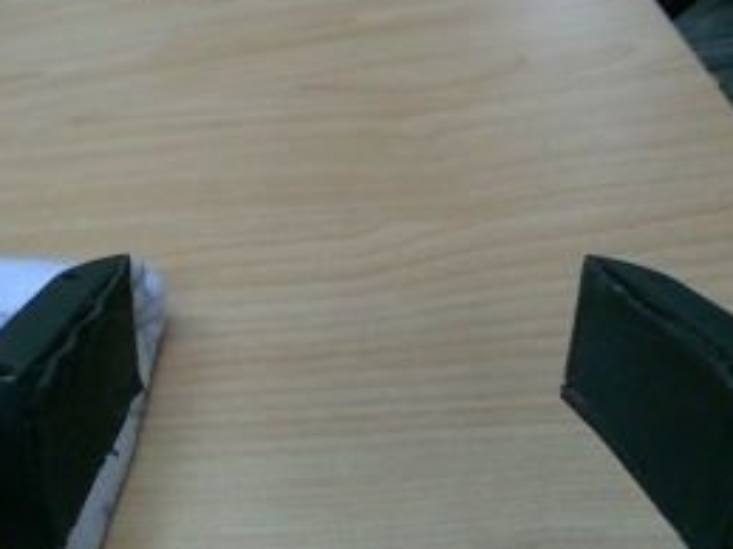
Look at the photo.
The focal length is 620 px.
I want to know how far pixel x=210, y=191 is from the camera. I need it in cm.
It's about 23.8 cm away.
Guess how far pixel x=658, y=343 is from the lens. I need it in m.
Somewhere near 0.080 m.
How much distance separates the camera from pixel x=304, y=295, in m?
Pixel x=304, y=295 sits about 0.199 m away.
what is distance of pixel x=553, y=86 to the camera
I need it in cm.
Pixel x=553, y=86 sits about 25.5 cm away.
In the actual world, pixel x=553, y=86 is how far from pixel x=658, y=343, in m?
Best guess: 0.198 m.
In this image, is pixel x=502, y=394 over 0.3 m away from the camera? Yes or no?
no
